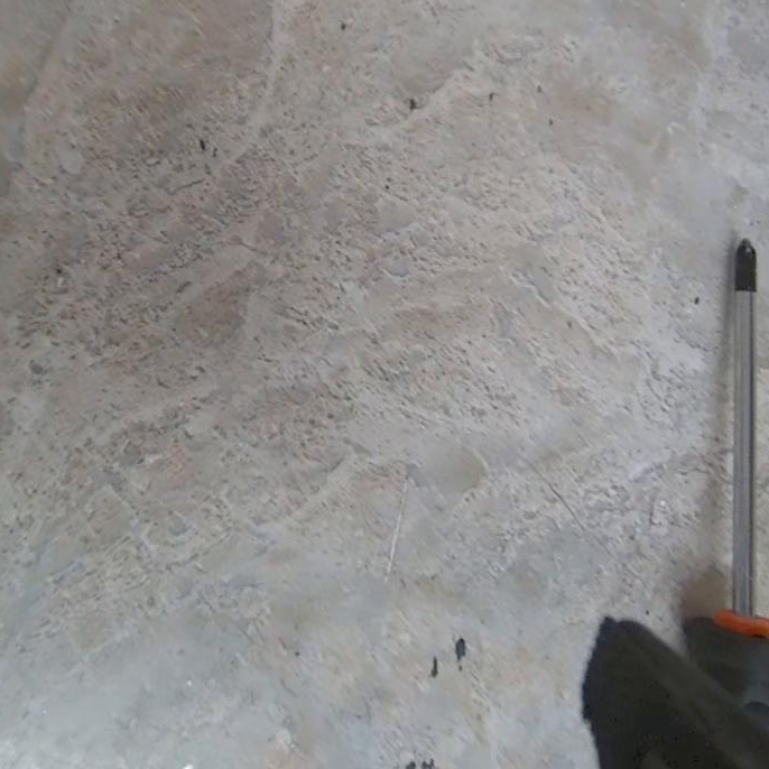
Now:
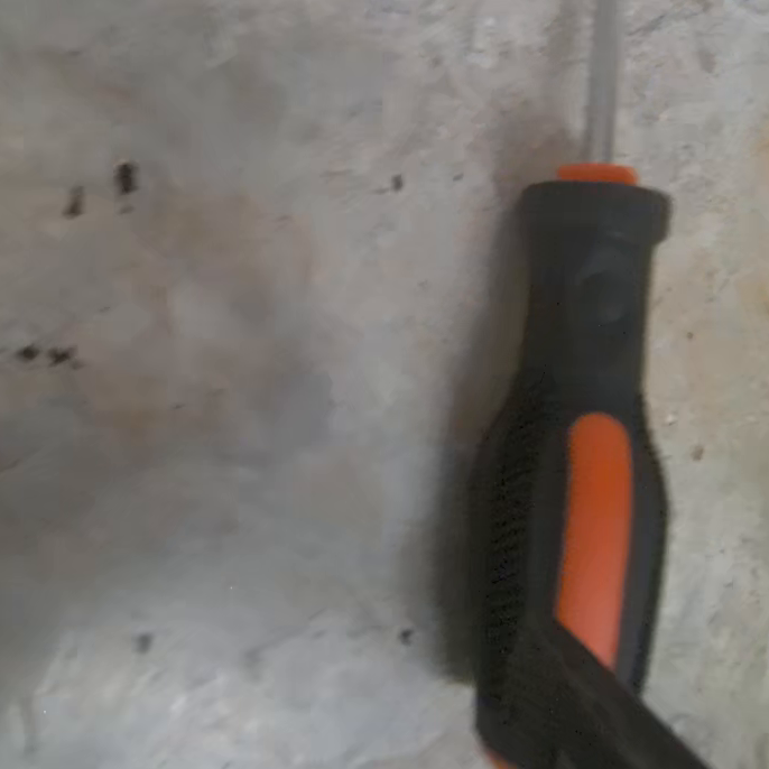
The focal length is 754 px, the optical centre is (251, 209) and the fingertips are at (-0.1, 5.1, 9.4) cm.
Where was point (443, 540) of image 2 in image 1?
out of view
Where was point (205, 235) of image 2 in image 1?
[503, 676]
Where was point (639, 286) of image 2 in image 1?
out of view
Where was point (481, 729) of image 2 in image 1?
out of view
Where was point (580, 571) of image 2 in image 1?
out of view
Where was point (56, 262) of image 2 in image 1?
[425, 707]
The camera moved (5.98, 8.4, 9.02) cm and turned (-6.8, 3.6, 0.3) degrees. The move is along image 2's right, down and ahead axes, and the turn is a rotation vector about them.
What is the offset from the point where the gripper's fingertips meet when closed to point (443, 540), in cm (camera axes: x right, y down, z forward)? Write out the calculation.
Same point in image 1: out of view, so can't triangulate
Depth by eye ≈ 13.9 cm
Right of the camera ≈ 3.5 cm
Down from the camera ≈ 5.7 cm
From the fingertips = (right, down, depth) - fingertips = (3.5, 5.7, 13.9) - (-0.1, 5.1, 9.4) = (3.6, 0.6, 4.5) cm
Between the fingers? no
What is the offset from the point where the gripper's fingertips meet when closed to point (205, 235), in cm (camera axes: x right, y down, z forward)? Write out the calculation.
Same point in image 1: (503, 676)
Lens distortion: small, but non-square pixels can throw off triangulation
Depth by eye ≈ 11.9 cm
Right of the camera = (x - centre x) × depth / focal length = (205 - 251) × 11.9 / 754 = -0.7 cm
Down from the camera = (y - centre y) × depth / focal length = (235 - 209) × 11.9 / 754 = 0.4 cm
From the fingertips = (right, down, depth) - fingertips = (-0.7, 0.4, 11.9) - (-0.1, 5.1, 9.4) = (-0.6, -4.7, 2.5) cm
Between the fingers? no
